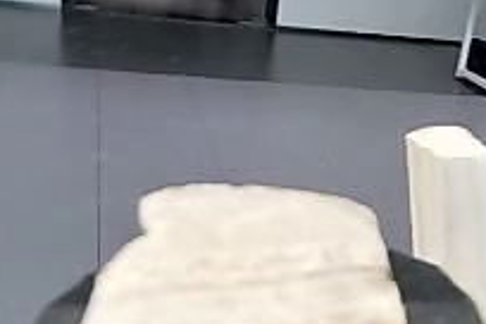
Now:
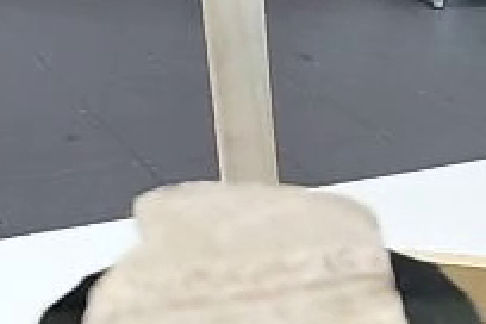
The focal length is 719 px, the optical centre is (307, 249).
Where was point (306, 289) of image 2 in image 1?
moved
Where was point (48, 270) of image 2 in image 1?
out of view
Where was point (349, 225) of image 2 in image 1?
moved
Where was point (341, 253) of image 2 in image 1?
moved
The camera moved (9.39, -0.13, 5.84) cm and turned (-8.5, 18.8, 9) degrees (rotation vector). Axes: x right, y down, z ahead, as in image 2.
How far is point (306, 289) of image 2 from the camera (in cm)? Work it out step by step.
Match in image 1: it moved, so can't triangulate
Estimated depth ≈ 7.2 cm
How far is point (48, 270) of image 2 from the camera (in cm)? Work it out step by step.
Match in image 1: out of view, so can't triangulate
Estimated depth ≈ 48.4 cm
